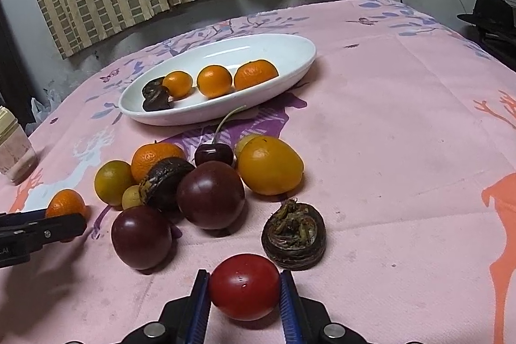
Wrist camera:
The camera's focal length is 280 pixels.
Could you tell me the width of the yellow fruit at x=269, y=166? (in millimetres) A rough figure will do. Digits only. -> 41
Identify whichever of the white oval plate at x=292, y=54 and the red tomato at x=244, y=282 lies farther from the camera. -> white oval plate
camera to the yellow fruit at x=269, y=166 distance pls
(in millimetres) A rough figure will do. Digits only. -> 163
